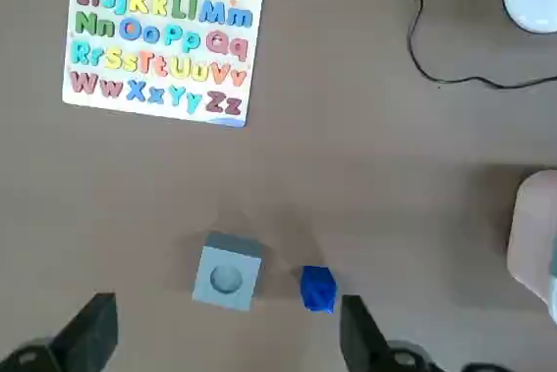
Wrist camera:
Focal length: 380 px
(1) i need the depth for the grey block
Solution: 596mm
(2) Let's figure out how wide the blue toy is.
Solution: 57mm
(3) Give the depth of the blue toy relative to the camera.
Solution: 588mm
(4) Distance, the grey block near (227, 276) to the blue toy near (317, 287)?
Solution: 141mm
